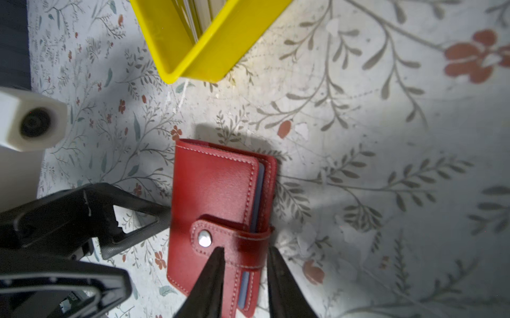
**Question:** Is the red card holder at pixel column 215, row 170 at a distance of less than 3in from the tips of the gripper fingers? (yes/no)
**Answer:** yes

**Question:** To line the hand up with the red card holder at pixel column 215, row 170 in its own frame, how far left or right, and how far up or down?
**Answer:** 0.8in to the left, 1.3in up

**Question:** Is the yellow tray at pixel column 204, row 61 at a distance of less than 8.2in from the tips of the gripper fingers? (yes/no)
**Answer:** yes

